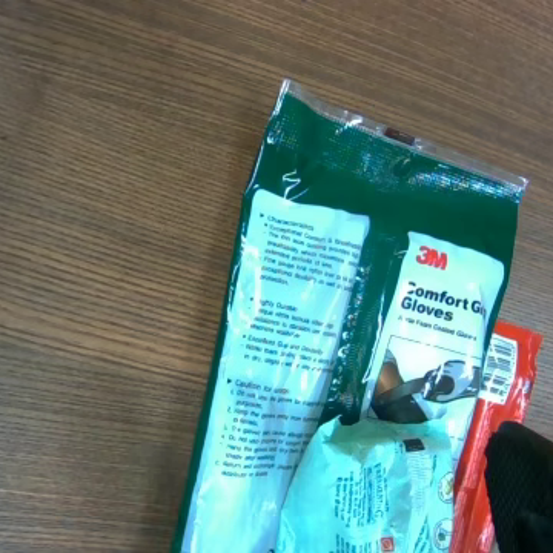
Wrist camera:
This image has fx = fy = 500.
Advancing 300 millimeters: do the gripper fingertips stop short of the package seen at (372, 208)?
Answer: nope
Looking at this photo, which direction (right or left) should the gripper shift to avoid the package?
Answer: left
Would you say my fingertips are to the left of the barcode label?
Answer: yep
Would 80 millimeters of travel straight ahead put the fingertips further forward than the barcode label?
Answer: nope
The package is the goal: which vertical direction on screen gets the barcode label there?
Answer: up
